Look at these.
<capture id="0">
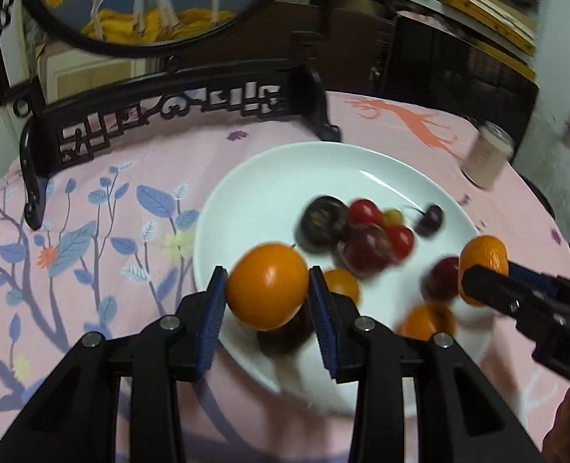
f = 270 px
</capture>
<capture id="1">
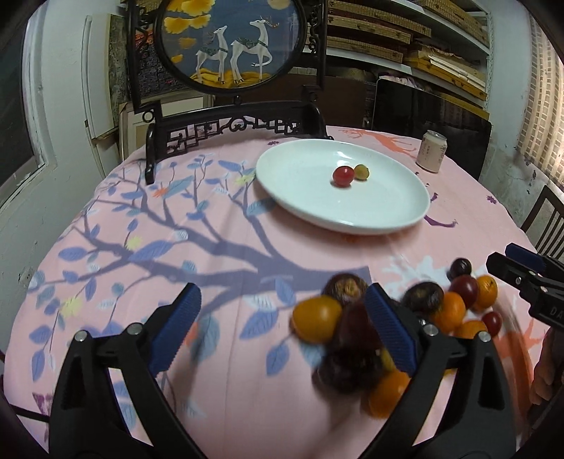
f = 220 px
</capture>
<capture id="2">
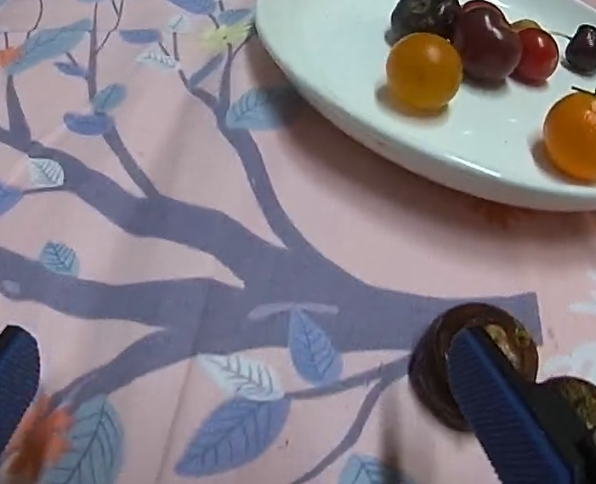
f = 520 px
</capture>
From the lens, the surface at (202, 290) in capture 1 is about 178 mm away.
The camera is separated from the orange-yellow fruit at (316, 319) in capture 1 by 137 mm.
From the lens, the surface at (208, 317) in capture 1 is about 159 mm away.
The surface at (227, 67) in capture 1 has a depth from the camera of 323 mm.
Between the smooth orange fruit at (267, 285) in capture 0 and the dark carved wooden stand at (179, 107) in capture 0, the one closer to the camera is the smooth orange fruit.
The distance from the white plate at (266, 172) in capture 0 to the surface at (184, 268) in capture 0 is 113 mm.
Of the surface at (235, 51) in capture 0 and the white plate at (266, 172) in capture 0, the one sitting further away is the surface at (235, 51) in capture 0.
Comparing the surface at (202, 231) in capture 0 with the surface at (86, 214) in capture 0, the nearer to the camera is the surface at (202, 231) in capture 0.
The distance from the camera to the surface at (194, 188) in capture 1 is 306 mm.
